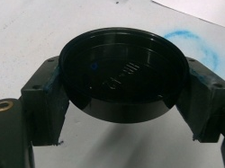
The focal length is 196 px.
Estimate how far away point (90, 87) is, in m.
0.099
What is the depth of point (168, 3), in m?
0.181
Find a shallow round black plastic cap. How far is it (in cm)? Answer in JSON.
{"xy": [123, 79], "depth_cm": 10.1}
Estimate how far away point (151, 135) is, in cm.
12.9
